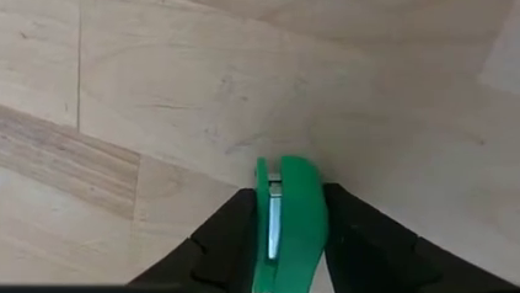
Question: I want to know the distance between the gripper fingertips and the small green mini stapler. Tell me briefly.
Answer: Looks like 2.0 centimeters.

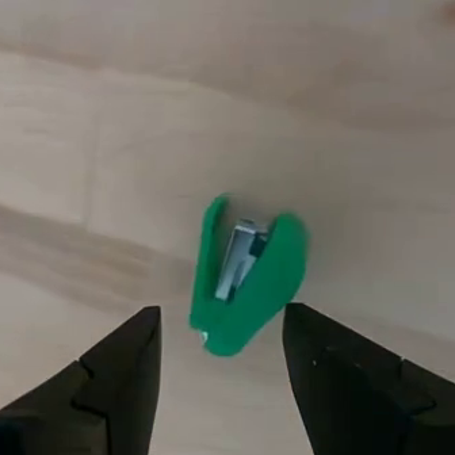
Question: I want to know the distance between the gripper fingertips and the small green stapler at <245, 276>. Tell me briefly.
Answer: Looks like 1.3 centimeters.

